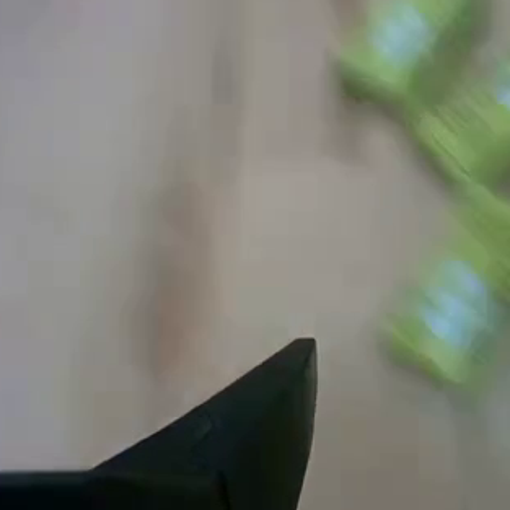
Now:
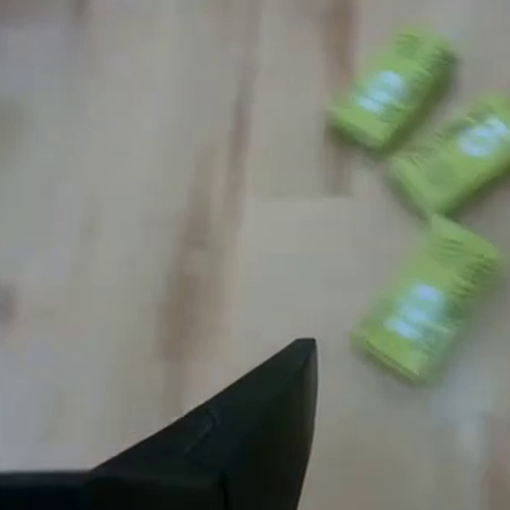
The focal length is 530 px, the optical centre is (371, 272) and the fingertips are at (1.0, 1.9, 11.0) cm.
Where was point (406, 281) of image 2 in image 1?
[438, 264]
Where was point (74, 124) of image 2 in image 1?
[29, 87]
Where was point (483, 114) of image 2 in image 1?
out of view
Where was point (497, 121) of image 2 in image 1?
out of view
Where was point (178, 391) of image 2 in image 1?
[166, 392]
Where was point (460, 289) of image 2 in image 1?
[502, 274]
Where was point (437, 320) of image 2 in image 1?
[476, 311]
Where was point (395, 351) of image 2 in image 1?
[425, 347]
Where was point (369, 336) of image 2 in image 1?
[395, 330]
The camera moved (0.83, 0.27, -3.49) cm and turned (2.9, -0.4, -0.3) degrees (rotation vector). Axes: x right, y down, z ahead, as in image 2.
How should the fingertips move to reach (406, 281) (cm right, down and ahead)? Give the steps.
Match in image 1: (438, 264)
Lens distortion: small
Without the rotation = (438, 264) rotated by (-2.9, 0.4, 0.3) degrees = (442, 291)
Disparity in x = 442 - 406 = 36 px
Pixels from centre = 442 - 371 = 71 px
Depth = (focal length · move right - pixels from centre · move ahead) / disparity = (530 · 0.83 - 71 · (-3.49)) / 36 = (439.9 - (-247.79)) / 36 = 687.69 / 36 = 19.1 cm
Right of the camera = (x - centre x) · depth / focal length = (406 - 371) · 19.1 / 530 = 1.3 cm
Down from the camera = (y - centre y) · depth / focal length = (281 - 272) · 19.1 / 530 = 0.3 cm
Offset = (right, down, depth) - fingertips = (1.3, 0.3, 19.1) - (1.0, 1.9, 11.0) = (0.3, -1.6, 8.1) cm
Between the fingers? no
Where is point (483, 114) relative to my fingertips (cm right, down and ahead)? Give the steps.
Match in image 1: out of view, so can't triangulate
Depth ≈ 21.0 cm
Right of the camera = (x - centre x) · depth / focal length = (483 - 371) · 21.0 / 530 = 4.4 cm
Down from the camera = (y - centre y) · depth / focal length = (114 - 272) · 21.0 / 530 = -6.3 cm
Offset = (right, down, depth) - fingertips = (4.4, -6.3, 21.0) - (1.0, 1.9, 11.0) = (3.4, -8.2, 10.0) cm
Between the fingers? no
